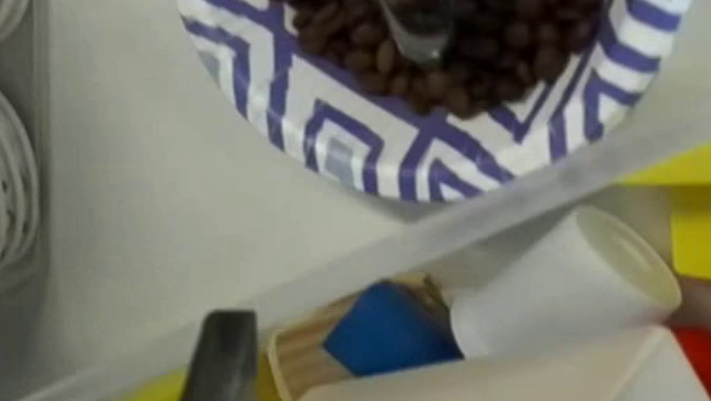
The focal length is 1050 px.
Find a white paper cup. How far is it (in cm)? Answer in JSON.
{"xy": [585, 288], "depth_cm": 26.3}
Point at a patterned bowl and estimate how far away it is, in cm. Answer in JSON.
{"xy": [394, 152], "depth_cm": 29.5}
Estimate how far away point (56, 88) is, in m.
0.395
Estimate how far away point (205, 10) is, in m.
0.305
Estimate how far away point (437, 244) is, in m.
0.321
